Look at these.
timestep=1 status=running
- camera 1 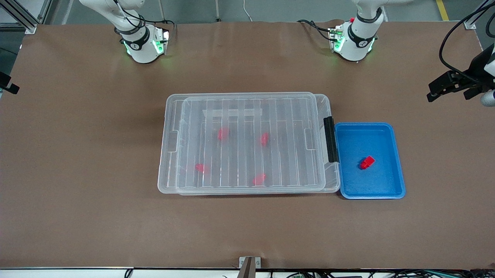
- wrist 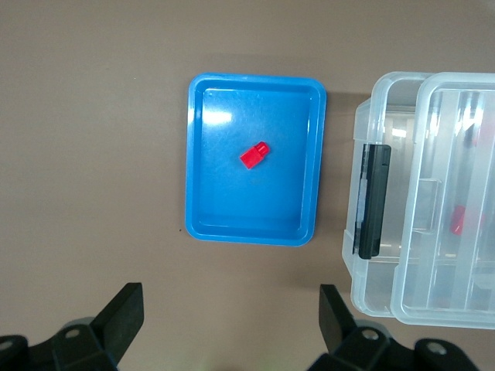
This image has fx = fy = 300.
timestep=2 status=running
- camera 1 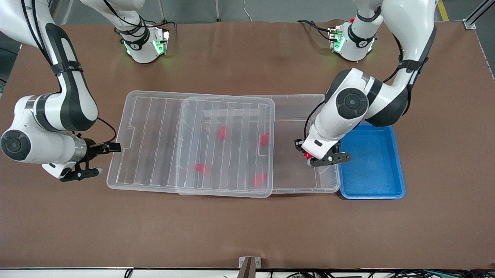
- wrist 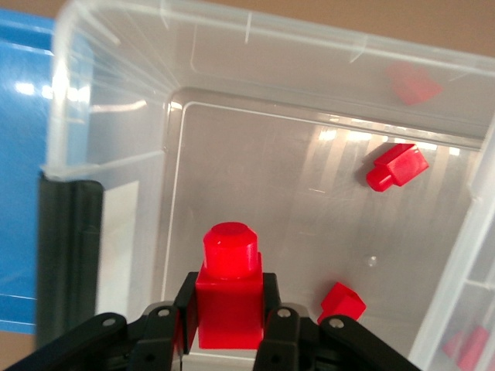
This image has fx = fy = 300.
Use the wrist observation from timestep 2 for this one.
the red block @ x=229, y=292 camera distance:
14cm
